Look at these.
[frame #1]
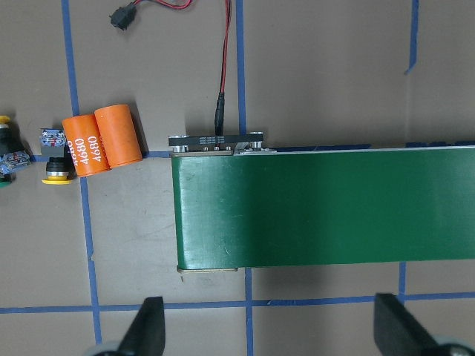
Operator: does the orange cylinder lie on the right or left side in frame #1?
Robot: left
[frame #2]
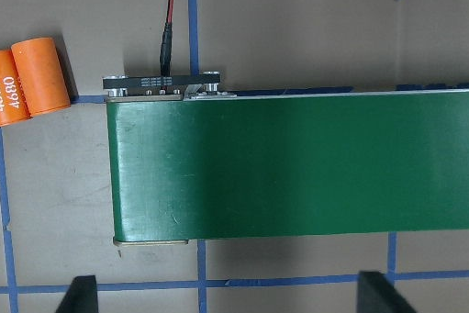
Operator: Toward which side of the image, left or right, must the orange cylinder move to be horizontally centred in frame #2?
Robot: right
